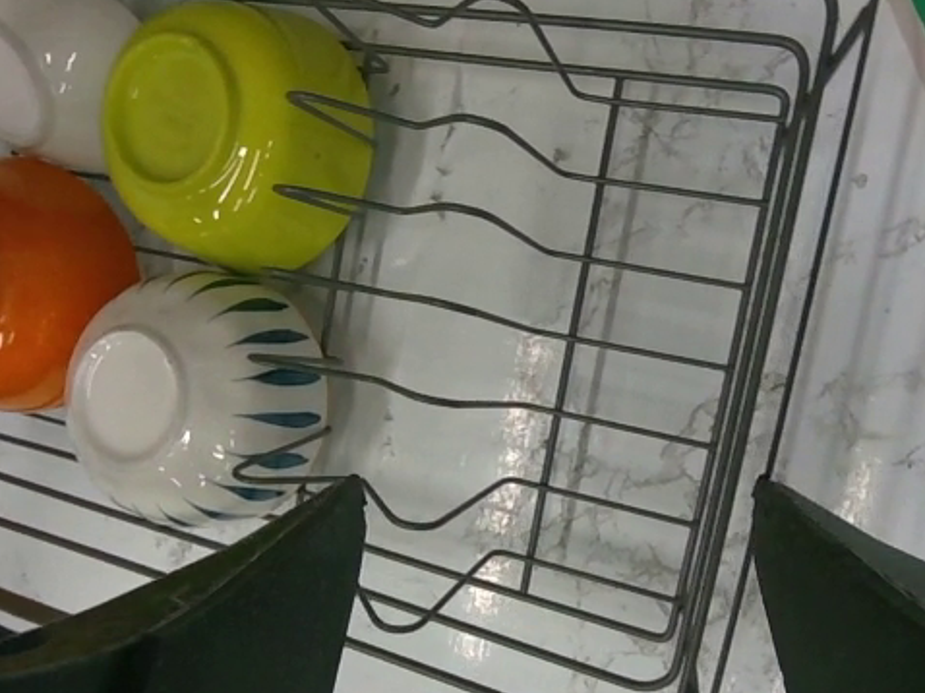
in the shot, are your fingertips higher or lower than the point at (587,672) In the shot, the fingertips appear higher than the point at (587,672).
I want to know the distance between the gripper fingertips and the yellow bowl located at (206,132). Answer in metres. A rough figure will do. Something like 0.22 metres.
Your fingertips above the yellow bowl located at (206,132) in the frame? No.
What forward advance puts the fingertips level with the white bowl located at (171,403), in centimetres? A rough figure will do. 10 centimetres.
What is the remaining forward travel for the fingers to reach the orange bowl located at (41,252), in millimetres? Estimated 167 millimetres.
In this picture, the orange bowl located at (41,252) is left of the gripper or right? From what I can see, left.
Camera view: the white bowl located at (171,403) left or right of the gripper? Pretty sure it's left.
